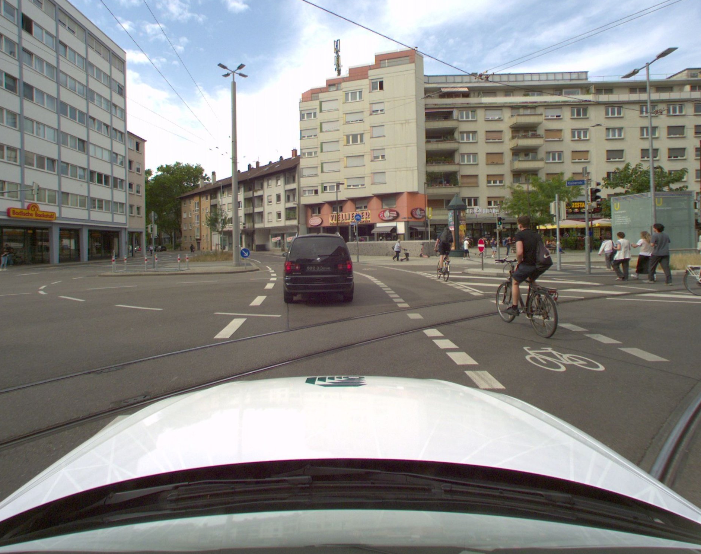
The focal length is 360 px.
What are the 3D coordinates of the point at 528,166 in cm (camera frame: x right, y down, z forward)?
(2142, -1331, 4397)

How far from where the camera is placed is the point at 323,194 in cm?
4841

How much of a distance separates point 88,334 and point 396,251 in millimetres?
24563

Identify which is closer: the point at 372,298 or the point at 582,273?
the point at 372,298

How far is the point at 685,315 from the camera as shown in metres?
7.25

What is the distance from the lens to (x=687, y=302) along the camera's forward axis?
28.1ft

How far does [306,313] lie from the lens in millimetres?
7763

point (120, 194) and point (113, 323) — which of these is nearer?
point (113, 323)

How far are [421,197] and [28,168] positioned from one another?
38.7m

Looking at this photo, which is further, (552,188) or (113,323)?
(552,188)

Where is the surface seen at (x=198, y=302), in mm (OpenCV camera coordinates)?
(-3882, 630, 9119)

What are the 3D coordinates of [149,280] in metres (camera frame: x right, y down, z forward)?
(-8.89, 0.16, 15.51)

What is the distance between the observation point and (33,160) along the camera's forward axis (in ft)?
92.6

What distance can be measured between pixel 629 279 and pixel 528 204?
72.6ft

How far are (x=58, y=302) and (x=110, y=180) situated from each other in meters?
37.1

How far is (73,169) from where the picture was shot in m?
32.9

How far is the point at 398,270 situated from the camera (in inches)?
742

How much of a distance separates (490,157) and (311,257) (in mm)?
44003

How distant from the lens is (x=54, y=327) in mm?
6517

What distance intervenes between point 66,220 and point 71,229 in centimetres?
621

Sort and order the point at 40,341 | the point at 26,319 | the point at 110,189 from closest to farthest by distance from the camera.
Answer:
the point at 40,341 < the point at 26,319 < the point at 110,189

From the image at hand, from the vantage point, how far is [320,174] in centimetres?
5051

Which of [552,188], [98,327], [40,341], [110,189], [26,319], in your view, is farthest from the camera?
[110,189]
